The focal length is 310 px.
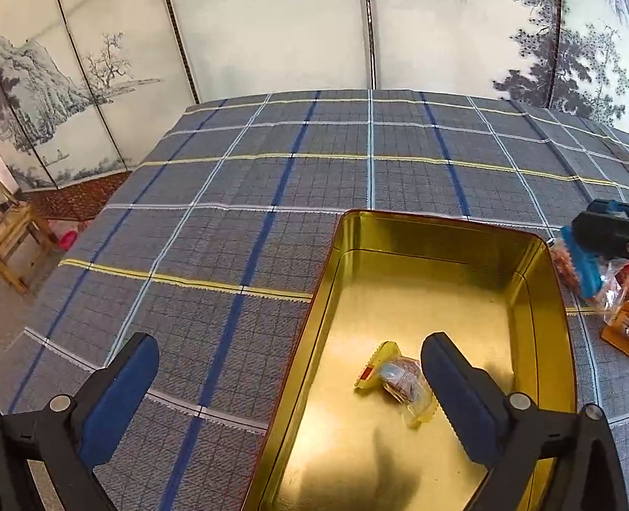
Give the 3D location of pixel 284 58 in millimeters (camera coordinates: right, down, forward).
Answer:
(-66, -490, 669)

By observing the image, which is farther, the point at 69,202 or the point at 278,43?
the point at 69,202

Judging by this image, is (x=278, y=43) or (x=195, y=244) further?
(x=278, y=43)

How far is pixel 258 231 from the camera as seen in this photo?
0.31 m

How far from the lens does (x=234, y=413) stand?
192mm

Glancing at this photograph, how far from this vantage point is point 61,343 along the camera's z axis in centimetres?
23.2

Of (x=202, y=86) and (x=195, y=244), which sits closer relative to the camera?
(x=195, y=244)

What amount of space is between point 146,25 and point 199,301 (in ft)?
2.79

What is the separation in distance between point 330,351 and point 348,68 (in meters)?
0.70

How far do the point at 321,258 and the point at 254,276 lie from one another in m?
0.06

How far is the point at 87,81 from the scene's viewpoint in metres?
0.78

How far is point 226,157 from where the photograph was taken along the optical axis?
0.43 m

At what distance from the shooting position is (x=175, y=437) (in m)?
0.18

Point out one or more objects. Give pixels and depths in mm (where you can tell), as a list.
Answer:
- open rectangular gold metal tin (439, 255): 259 mm
- bamboo chair (0, 225)
- bench (242, 184): 373 mm
- folding screen (273, 1): 553 mm

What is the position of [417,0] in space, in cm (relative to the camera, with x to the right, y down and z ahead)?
(24.7, -56.9, 50.7)

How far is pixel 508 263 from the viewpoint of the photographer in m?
0.24

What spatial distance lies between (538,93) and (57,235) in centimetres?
223.1

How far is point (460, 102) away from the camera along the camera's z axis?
1.676ft
